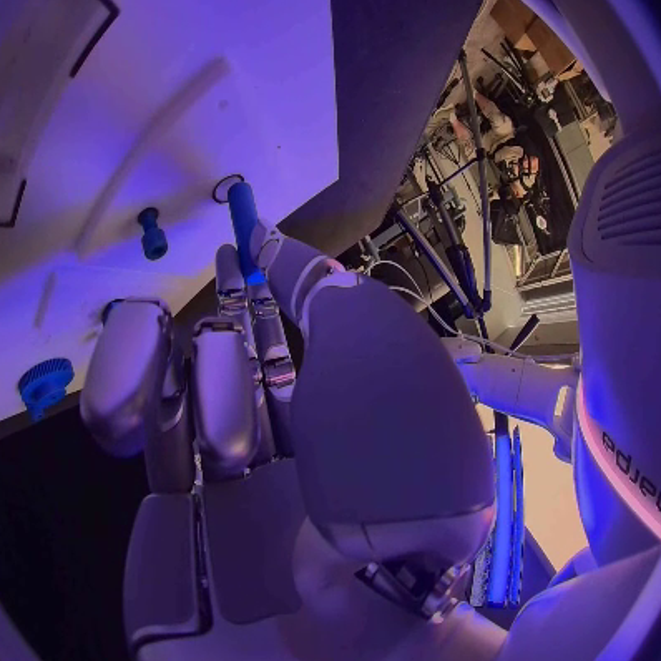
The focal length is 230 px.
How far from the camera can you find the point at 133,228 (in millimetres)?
88

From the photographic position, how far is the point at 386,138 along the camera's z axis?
0.653 feet

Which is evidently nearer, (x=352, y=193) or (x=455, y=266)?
(x=352, y=193)

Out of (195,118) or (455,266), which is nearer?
(195,118)

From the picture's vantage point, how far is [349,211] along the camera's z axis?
1.114ft

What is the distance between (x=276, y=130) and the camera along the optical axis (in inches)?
4.36

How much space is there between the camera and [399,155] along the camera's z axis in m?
0.253

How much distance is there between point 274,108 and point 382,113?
11.1cm

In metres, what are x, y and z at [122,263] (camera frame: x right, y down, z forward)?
(-0.130, -0.034, 0.100)

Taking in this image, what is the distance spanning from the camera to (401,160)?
269mm

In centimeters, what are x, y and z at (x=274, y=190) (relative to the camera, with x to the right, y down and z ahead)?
(-4.4, -9.2, 16.4)

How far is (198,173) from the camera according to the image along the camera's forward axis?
3.78 inches

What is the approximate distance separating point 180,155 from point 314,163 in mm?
116

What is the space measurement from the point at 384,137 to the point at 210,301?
0.274 meters

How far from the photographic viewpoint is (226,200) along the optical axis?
129mm

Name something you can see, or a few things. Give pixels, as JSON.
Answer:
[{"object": "slim blue pin", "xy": [241, 225]}]

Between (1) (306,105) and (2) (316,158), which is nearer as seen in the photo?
(1) (306,105)

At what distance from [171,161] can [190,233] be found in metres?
0.060
